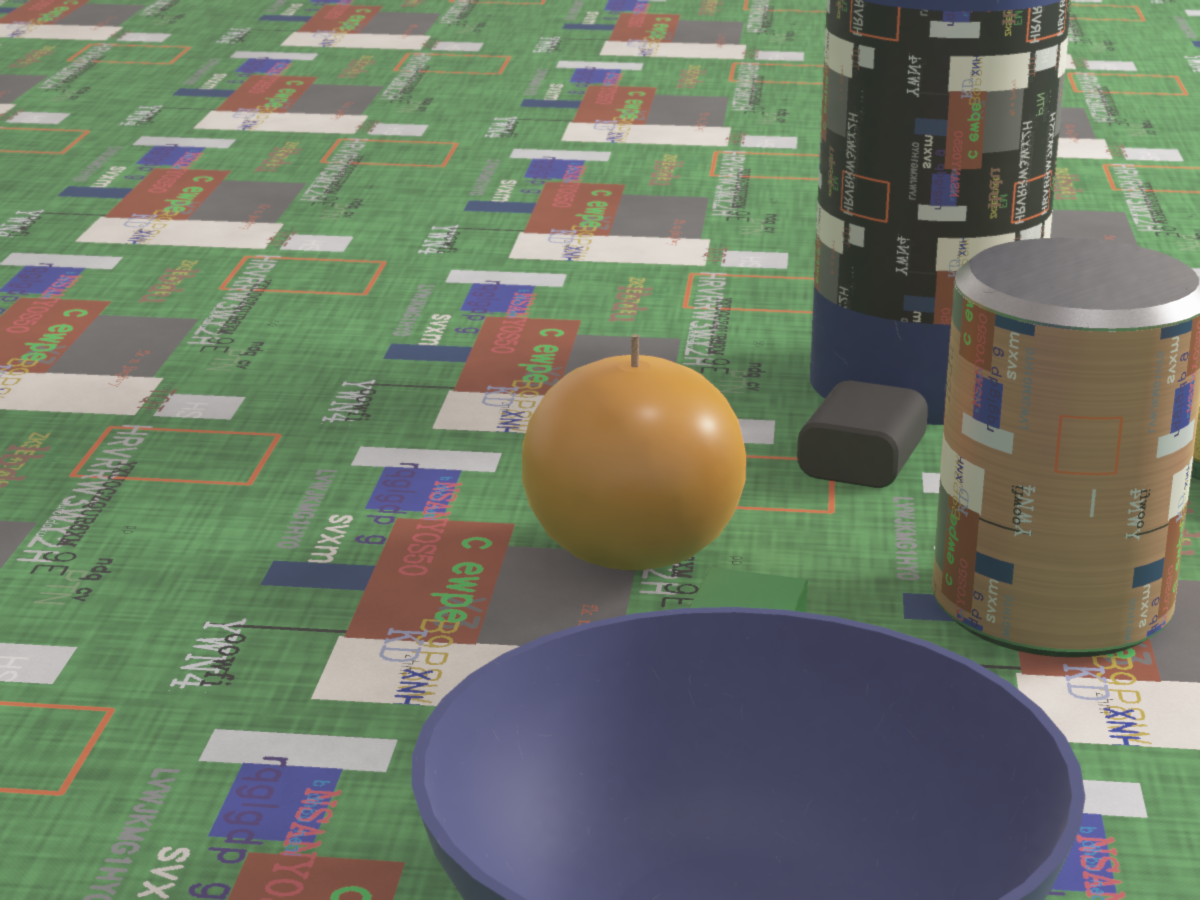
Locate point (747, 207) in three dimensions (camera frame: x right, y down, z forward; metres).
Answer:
(0.072, -0.118, 1.080)

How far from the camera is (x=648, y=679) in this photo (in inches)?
22.66

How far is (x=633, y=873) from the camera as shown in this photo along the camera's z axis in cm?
54.8

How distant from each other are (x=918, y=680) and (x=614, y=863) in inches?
3.54

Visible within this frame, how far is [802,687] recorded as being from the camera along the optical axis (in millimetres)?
576

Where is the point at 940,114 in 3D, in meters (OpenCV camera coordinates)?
(0.120, -0.118, 0.780)

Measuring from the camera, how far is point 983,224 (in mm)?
797

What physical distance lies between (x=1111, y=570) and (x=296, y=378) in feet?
1.159

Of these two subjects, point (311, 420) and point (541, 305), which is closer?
point (311, 420)

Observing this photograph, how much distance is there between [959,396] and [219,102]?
0.715 metres

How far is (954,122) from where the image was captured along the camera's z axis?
30.75 inches

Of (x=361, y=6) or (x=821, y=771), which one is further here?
(x=361, y=6)

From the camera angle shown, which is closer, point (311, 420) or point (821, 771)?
point (821, 771)

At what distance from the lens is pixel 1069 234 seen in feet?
3.423

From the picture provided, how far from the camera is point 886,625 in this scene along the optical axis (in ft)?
2.227

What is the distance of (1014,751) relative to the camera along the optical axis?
0.535 metres

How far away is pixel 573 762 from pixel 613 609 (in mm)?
129
